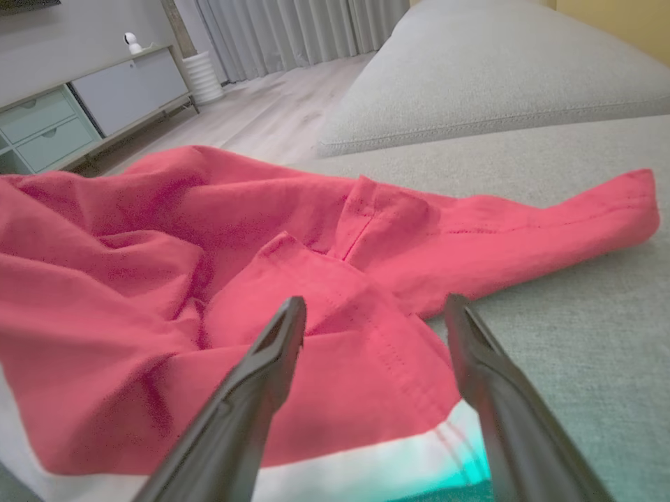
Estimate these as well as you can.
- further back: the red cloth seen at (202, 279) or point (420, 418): the red cloth seen at (202, 279)
